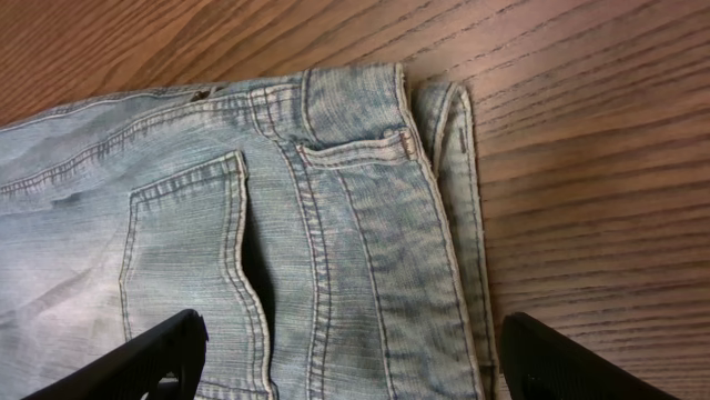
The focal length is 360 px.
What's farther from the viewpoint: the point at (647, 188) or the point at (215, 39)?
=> It's the point at (215, 39).
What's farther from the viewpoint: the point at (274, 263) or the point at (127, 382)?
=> It's the point at (274, 263).
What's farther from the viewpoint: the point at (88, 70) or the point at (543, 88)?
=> It's the point at (88, 70).
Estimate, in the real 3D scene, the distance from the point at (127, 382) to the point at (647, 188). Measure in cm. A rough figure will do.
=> Somewhere around 18 cm.
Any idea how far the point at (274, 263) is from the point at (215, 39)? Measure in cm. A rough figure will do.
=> Around 13 cm.
